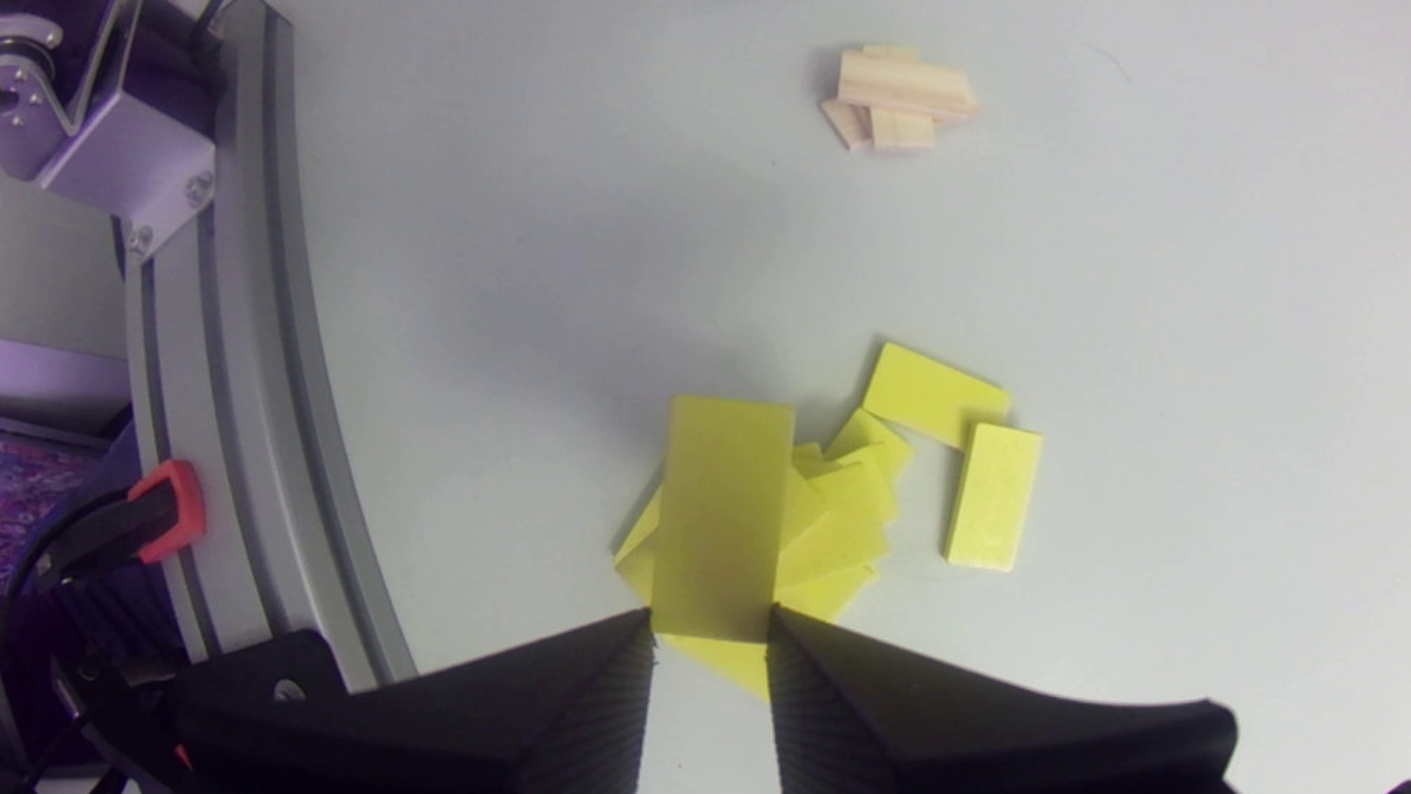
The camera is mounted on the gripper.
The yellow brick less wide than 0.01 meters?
no
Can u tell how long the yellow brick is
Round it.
around 0.05 meters
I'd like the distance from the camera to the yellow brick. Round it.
around 0.13 meters
